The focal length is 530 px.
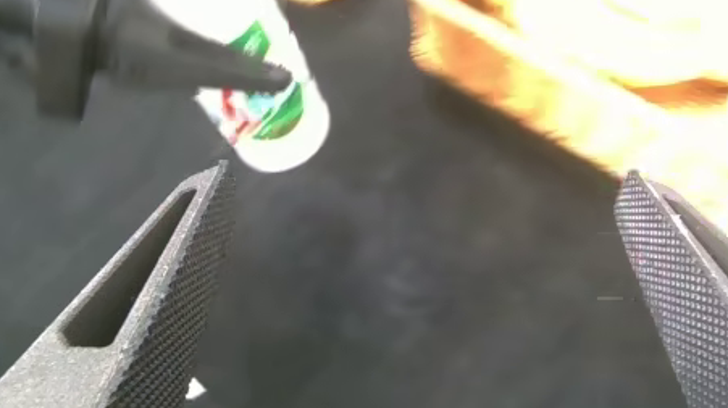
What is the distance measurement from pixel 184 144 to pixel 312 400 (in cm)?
20.9

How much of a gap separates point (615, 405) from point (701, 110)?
20.0 cm

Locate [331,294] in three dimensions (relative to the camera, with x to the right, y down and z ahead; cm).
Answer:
(-2.0, 5.7, 33.0)

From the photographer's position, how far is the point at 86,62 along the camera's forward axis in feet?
0.665

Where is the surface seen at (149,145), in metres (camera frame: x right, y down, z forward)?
(-0.160, -0.043, 0.398)

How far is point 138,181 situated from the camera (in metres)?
0.386

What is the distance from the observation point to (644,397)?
27.7 cm

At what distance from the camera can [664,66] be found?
11.62 inches

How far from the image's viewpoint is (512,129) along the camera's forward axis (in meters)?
0.357

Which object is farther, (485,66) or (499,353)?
(485,66)

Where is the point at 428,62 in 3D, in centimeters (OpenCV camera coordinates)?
(4.7, -10.3, 38.0)

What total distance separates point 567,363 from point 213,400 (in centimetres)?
20.7

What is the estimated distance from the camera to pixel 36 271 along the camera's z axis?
0.368 m

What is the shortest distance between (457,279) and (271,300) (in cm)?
11.7

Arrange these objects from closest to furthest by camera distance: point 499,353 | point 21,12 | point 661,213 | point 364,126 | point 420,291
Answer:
1. point 661,213
2. point 21,12
3. point 499,353
4. point 420,291
5. point 364,126

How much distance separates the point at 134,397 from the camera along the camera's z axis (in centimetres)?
8.2

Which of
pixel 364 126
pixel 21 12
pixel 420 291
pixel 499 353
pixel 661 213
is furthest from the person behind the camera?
pixel 364 126

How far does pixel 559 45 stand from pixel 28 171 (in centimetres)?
39.1

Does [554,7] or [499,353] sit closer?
[499,353]

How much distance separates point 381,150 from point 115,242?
0.194 metres

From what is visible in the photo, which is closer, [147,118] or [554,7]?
[554,7]

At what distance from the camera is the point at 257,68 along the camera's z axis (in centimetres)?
22.9

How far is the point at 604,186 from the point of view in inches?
13.00
